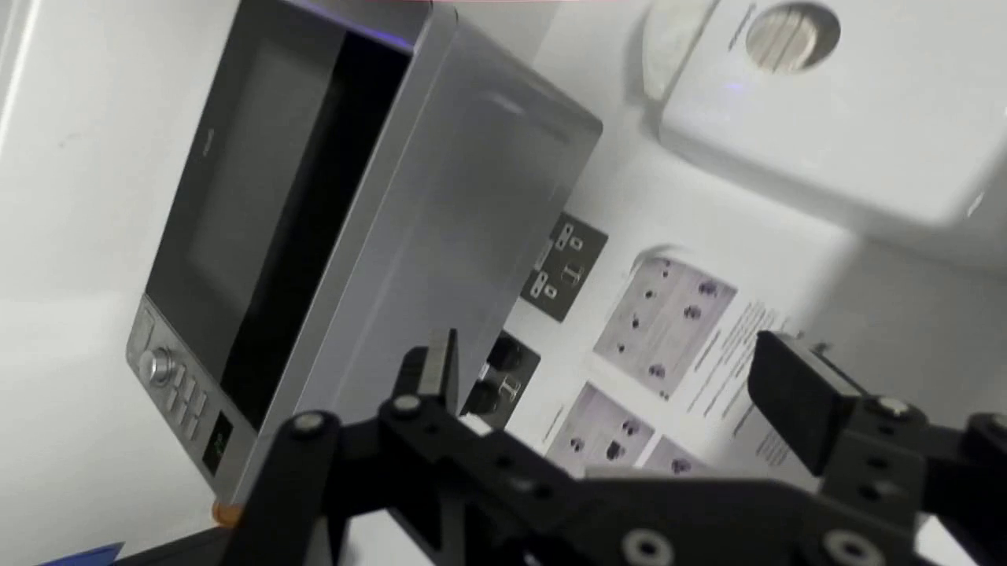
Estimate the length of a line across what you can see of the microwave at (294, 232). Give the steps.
Real span: about 36.4 cm
Edges: (181, 176), (497, 334)
Apparent span = sqrt((497 - 181)^2 + (334 - 176)^2) = 353 px
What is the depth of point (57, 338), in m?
0.559
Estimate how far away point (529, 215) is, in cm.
61.7
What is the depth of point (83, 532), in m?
0.692
